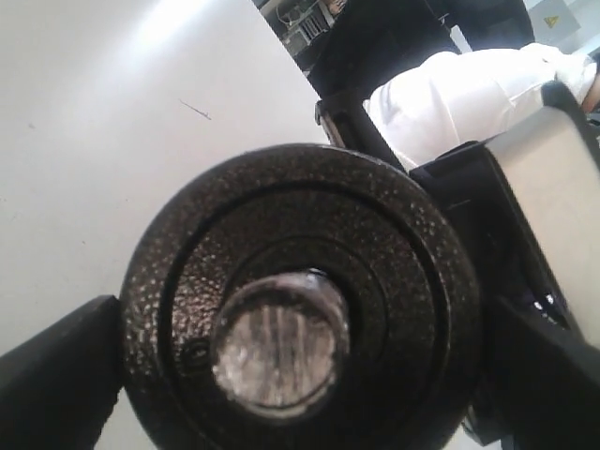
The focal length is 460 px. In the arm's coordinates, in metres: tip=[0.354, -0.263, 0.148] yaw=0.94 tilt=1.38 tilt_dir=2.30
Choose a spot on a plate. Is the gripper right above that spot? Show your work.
Plate: at (309, 216)
Spot straight below the gripper: (305, 327)
Gap right in the image ≈ -0.019 m
Gap up in the image ≈ 0.012 m
Image right, in the arm's axes = (cos(yaw), sin(yaw)) = (cos(0.94), sin(0.94)) = (0.590, 0.808)
Image up, in the arm's axes = (-sin(yaw), cos(yaw)) = (-0.808, 0.590)
Move = gap right * image right + gap up * image up = -0.019 * (0.590, 0.808) + 0.012 * (-0.808, 0.590) = (-0.021, -0.008) m
Target = tip + move = (0.354, -0.263) + (-0.021, -0.008) = (0.333, -0.271) m
Distance to move = sqrt((-0.021)^2 + (-0.008)^2) = 0.022 m
Lined up (within 0.02 m)? 0.022 >= 0.02, so no
